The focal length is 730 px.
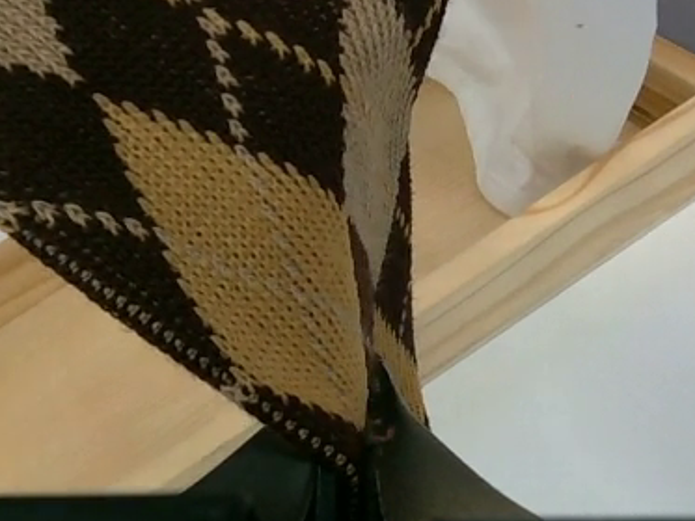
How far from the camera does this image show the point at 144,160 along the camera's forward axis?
0.274ft

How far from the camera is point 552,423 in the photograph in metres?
0.33

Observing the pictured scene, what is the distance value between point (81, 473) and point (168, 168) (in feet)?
1.17

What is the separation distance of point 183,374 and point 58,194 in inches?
13.62

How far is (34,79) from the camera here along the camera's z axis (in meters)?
0.08

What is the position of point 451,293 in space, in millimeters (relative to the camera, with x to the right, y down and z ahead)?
(47, 15, 329)

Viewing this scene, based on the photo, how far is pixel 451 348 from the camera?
35.3 cm

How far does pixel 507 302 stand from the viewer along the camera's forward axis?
1.151 feet

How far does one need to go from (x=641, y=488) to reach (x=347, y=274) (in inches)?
9.80

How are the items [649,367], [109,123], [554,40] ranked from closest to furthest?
[109,123]
[554,40]
[649,367]

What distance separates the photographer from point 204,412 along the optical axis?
39.0 cm

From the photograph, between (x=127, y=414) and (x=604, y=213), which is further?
(x=127, y=414)

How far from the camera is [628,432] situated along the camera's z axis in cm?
31.1

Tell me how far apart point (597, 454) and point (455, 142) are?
0.710 ft

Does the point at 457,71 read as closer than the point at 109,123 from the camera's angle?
No

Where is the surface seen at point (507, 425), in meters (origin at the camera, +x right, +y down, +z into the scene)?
(0.073, 0.076, 0.332)

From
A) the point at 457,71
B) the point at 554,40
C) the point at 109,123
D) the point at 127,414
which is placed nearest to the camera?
the point at 109,123

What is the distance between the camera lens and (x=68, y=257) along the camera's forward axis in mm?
78

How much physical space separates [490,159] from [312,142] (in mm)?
332

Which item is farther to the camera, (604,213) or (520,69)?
(520,69)

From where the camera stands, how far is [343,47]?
9.9 cm

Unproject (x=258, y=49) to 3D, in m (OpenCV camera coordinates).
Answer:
(-0.011, -0.027, 0.092)

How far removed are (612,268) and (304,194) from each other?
0.998 ft
